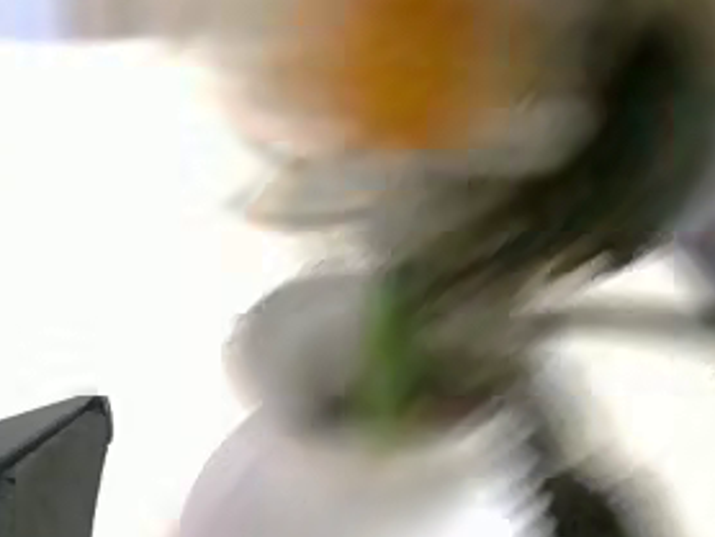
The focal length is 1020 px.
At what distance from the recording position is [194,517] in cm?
29.0

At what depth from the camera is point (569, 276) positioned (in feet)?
0.392

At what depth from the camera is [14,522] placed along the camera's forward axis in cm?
7.5

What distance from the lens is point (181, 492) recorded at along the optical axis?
300mm

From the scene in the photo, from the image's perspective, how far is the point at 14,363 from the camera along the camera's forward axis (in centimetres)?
36.4
